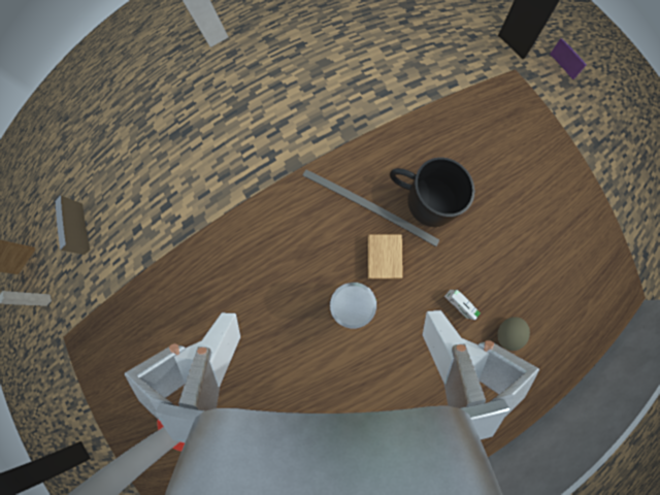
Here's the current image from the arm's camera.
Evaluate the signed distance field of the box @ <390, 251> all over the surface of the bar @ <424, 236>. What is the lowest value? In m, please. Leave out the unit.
0.018
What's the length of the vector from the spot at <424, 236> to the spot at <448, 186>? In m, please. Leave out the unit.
0.103
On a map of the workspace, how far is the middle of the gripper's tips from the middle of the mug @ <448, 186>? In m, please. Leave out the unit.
0.224
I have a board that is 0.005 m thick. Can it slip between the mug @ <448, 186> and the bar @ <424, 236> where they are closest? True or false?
True
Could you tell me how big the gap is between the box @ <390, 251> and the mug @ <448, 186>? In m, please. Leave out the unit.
0.043
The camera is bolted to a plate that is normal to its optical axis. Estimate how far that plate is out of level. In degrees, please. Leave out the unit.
10
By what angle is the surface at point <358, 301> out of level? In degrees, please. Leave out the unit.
0
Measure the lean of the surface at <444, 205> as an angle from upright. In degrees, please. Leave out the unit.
90
